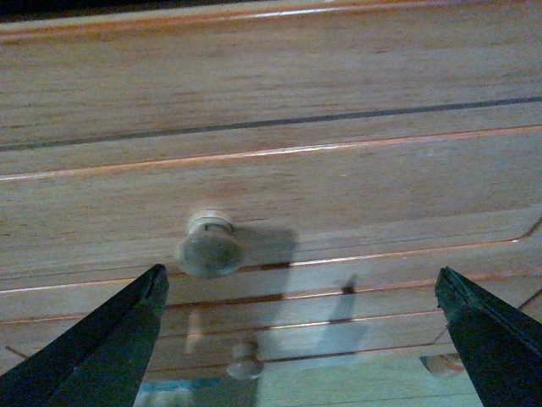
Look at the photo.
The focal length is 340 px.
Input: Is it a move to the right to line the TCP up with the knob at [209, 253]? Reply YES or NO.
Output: NO.
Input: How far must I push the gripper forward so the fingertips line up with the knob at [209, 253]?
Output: 0.013 meters.
